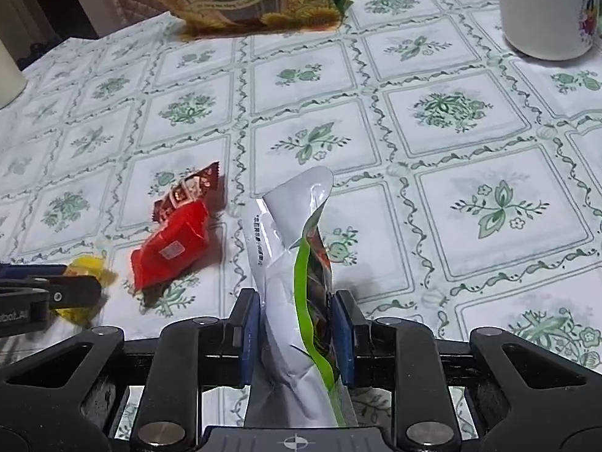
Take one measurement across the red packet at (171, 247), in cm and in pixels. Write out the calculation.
True span ~ 2.6 cm
Opposite edges: (156, 232), (189, 265)
Span in pixels = sqrt((189 - 156)**2 + (265 - 232)**2) = 47 px
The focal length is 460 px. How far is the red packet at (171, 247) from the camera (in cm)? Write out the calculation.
Depth = focal length * true span / span in pixels = 460 * 2.6 / 47 = 25.4 cm
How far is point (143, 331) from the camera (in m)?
0.243
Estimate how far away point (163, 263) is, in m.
0.251
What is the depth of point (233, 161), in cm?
32.0
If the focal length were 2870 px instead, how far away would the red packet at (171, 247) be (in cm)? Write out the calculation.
Depth = focal length * true span / span in pixels = 2870 * 2.6 / 47 = 158.8 cm
